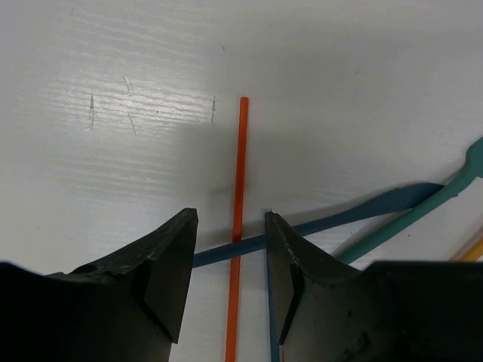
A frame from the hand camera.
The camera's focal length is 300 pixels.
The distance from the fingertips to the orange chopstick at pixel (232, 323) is 88 millimetres.
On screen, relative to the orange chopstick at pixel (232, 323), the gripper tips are higher.
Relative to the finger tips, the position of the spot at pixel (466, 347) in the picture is lower.
